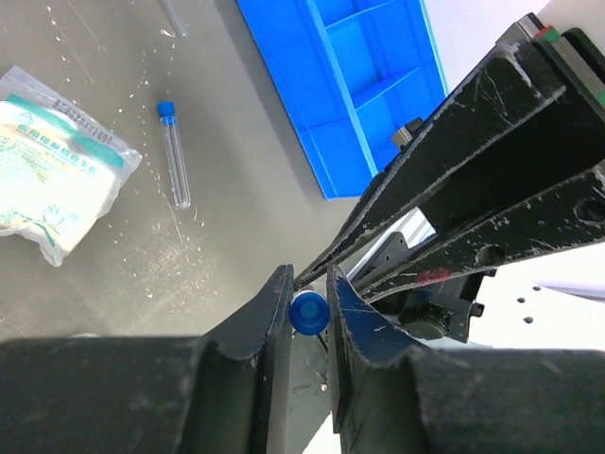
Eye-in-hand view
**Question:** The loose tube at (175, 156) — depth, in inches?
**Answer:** Estimated at 12.4 inches.

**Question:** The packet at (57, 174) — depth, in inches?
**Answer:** Estimated at 8.9 inches.

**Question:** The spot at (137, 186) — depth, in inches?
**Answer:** Estimated at 11.6 inches.

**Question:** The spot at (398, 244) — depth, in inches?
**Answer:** Estimated at 20.7 inches.

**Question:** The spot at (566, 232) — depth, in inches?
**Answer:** Estimated at 4.4 inches.

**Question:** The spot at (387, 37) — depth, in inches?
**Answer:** Estimated at 18.5 inches.

